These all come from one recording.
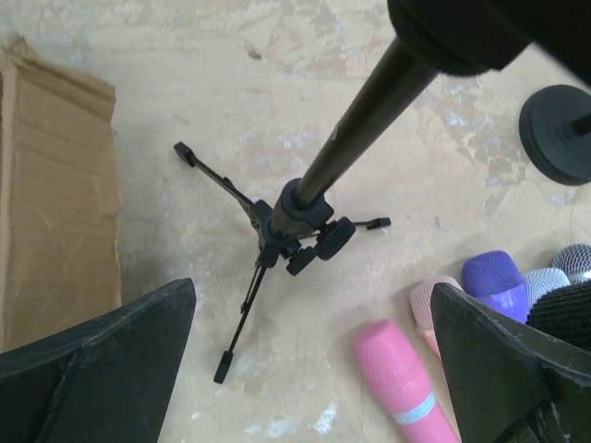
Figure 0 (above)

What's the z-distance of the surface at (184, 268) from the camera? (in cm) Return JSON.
{"result_cm": 31.4}
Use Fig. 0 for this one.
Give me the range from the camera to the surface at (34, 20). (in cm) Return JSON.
{"result_cm": 33.9}
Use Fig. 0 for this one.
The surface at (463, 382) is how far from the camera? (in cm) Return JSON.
{"result_cm": 10.9}
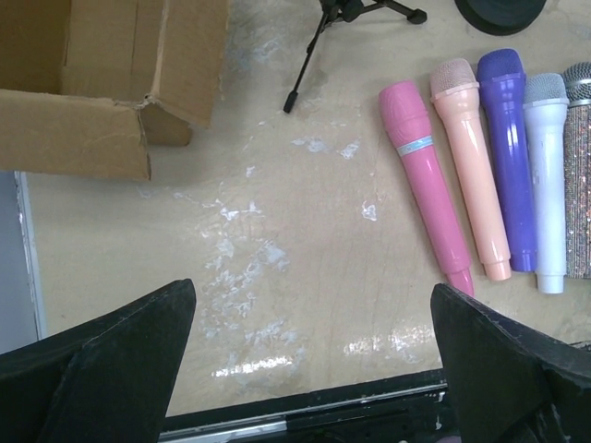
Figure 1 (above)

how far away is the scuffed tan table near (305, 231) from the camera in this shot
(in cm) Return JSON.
{"result_cm": 42.2}
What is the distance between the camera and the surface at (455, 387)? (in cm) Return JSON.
{"result_cm": 11.6}
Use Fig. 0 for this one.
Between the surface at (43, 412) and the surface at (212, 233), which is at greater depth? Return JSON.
{"result": "surface at (212, 233)"}
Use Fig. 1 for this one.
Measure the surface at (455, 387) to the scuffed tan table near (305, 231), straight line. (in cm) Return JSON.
{"result_cm": 31.1}
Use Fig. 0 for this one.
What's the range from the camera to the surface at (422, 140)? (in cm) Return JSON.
{"result_cm": 37.1}
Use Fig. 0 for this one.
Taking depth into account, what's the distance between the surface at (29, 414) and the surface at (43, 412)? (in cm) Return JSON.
{"result_cm": 0.3}
